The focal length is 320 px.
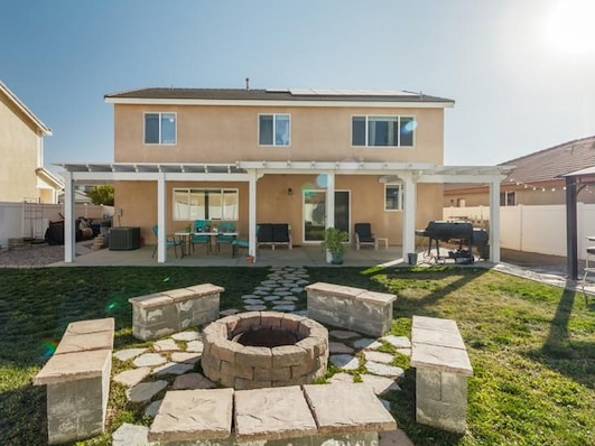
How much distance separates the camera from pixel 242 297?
5.88 meters

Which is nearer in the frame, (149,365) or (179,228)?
(149,365)

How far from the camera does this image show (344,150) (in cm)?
1278

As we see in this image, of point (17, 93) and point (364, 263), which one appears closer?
point (364, 263)

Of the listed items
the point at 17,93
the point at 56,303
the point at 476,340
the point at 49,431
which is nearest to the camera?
the point at 49,431

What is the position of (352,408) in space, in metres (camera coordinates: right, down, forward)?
(0.33, 1.12, 2.00)

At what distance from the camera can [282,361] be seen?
283 cm

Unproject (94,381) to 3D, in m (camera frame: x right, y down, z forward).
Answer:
(-1.49, 1.16, 2.27)

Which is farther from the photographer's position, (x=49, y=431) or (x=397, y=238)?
(x=397, y=238)

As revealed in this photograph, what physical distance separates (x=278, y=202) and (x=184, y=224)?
151 inches

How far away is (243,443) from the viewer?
1811mm

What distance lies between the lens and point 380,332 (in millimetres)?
4287

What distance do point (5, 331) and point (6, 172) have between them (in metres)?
15.5

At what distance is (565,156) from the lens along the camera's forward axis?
1702 cm

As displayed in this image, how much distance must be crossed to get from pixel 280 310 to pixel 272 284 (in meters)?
1.78

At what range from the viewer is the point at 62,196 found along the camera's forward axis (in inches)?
883

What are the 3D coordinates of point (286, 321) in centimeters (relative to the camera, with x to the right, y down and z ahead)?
(-14, 109, 360)

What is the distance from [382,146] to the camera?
509 inches

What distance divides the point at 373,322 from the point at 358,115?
10.2m

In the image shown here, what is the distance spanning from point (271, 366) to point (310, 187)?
34.6ft

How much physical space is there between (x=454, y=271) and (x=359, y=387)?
7.34m

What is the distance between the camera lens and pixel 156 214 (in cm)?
1232

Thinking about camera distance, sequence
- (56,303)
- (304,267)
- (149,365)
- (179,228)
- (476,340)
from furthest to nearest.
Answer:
1. (179,228)
2. (304,267)
3. (56,303)
4. (476,340)
5. (149,365)
